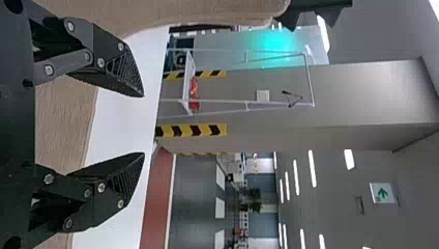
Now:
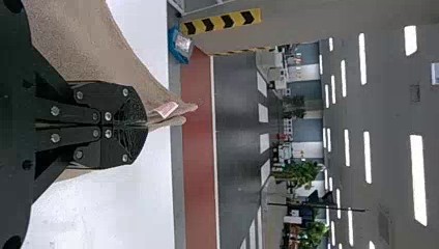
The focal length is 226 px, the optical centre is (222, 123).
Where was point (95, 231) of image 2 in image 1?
out of view
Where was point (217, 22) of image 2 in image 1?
[186, 130]
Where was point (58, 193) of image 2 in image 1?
out of view
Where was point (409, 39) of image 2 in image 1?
[348, 157]
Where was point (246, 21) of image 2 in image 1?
[213, 133]
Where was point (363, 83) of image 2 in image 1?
[314, 186]
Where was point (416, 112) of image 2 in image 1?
[363, 224]
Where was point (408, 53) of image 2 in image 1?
[349, 167]
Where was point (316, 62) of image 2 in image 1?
[271, 157]
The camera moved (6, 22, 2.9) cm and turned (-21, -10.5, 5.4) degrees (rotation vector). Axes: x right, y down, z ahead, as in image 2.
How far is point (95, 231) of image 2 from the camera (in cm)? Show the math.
In image 1: out of view, so can't triangulate
Depth ≈ 31.1 cm
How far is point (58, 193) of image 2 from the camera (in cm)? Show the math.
In image 1: out of view, so can't triangulate
Depth ≈ 26.6 cm
